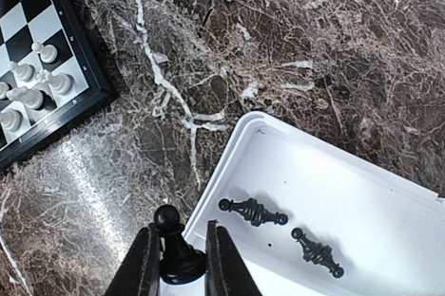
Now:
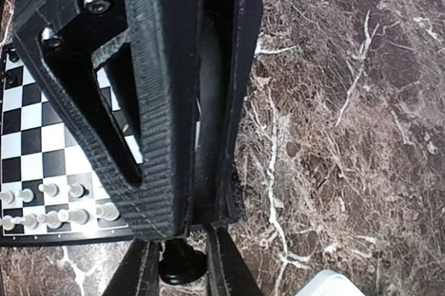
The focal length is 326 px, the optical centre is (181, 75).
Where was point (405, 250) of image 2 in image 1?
[363, 66]
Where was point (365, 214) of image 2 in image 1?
[282, 34]
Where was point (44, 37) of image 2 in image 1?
out of view
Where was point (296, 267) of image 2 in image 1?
[210, 130]
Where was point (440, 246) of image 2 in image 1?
[415, 48]
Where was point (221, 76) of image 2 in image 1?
moved
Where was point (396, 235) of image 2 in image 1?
[339, 49]
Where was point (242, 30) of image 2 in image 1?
moved
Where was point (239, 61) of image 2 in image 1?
moved
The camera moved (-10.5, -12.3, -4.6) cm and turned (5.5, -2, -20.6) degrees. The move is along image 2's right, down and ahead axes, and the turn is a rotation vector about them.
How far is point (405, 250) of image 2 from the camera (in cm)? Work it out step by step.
Same point in image 1: (363, 66)
Lens distortion: too large to triangulate
Depth by eye ≈ 25.1 cm
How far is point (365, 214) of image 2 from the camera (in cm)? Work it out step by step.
Same point in image 1: (282, 34)
Lens distortion: too large to triangulate
Depth by eye ≈ 27.9 cm
